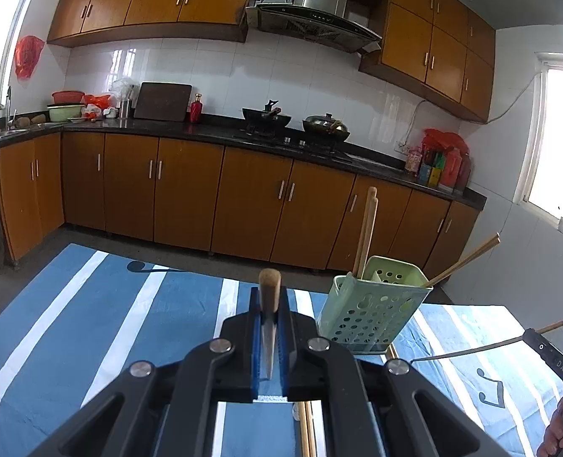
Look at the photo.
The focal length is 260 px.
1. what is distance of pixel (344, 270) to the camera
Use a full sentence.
The depth at pixel (344, 270) is 1.74 m.
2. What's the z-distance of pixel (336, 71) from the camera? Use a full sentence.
The camera sees pixel (336, 71) at a depth of 1.70 m.
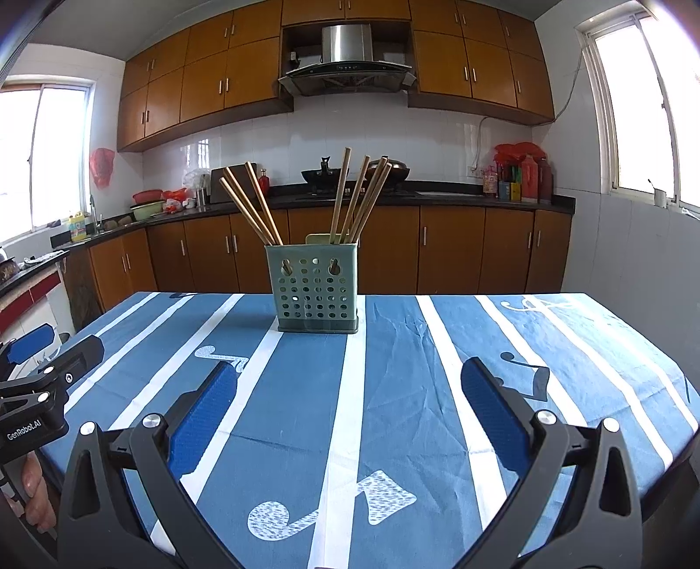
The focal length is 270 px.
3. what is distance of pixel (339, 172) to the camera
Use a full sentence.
The depth at pixel (339, 172) is 1.60 m.
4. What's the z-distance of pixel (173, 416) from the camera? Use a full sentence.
The camera sees pixel (173, 416) at a depth of 0.07 m.
